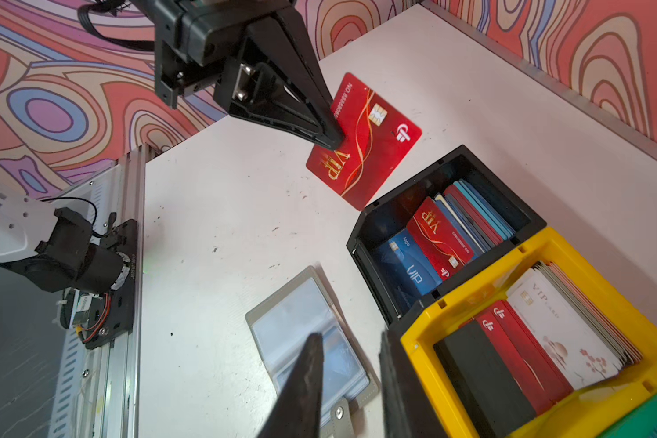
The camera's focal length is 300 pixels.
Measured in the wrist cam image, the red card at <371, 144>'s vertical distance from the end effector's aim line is 0.8 inches up.
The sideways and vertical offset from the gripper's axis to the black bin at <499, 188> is 6.1 inches to the right and 2.4 inches down.
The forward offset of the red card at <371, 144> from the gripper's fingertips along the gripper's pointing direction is 4.7 inches.
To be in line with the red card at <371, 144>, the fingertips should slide 0.4 inches to the right.
